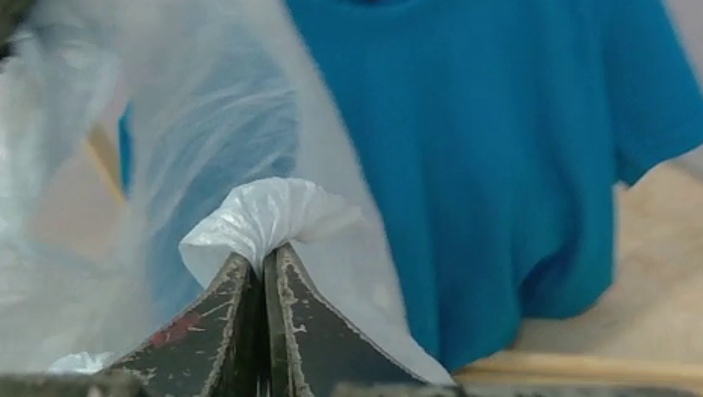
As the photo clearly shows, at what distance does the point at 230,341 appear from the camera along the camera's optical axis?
88 millimetres

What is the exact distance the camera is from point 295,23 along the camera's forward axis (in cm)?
39.9

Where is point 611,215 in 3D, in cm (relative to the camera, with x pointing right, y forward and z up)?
(22.7, 60.3, -1.4)

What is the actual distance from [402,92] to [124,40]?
291mm

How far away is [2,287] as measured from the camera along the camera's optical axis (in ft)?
0.56

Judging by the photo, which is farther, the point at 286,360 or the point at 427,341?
the point at 427,341

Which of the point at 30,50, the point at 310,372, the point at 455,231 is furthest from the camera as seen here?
the point at 455,231

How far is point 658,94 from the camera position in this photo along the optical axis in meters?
0.54

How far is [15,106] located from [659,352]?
62.7cm

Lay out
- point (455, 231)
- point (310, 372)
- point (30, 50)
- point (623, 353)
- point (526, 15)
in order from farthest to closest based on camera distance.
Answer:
point (623, 353) → point (455, 231) → point (526, 15) → point (30, 50) → point (310, 372)

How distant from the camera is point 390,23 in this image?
425 millimetres

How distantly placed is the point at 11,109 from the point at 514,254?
46.2 centimetres

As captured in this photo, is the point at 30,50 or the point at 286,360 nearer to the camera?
the point at 286,360

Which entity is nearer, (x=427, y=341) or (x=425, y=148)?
(x=425, y=148)

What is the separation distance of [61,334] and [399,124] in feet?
1.04

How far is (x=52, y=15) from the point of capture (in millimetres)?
177

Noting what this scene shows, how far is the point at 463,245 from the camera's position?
541 mm

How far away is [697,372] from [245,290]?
1.873 feet

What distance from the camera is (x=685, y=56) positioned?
1.748 feet

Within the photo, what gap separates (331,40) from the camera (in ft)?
1.35

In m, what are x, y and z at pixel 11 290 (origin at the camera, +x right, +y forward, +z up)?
(-0.094, 0.173, -0.026)

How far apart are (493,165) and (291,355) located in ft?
1.44

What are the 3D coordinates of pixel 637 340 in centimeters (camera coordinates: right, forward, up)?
(27.1, 66.2, -13.5)
